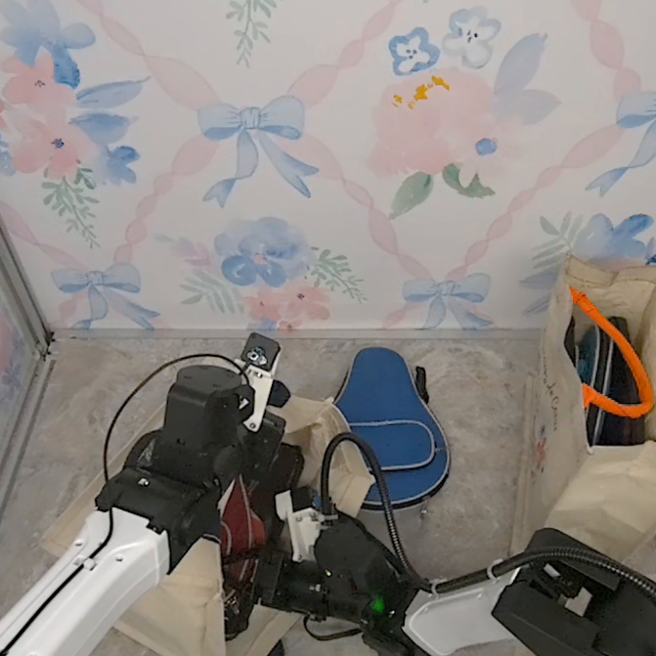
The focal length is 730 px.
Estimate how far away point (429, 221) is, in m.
1.095
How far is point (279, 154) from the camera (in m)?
1.015
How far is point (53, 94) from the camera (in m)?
0.944
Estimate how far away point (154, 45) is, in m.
0.902
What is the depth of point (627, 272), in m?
0.965
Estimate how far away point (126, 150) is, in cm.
101.0
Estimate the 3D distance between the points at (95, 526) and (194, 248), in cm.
67.9
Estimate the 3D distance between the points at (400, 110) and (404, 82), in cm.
3.7
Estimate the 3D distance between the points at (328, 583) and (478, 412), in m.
0.465
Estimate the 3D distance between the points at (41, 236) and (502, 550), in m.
0.824
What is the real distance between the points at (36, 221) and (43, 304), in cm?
16.9
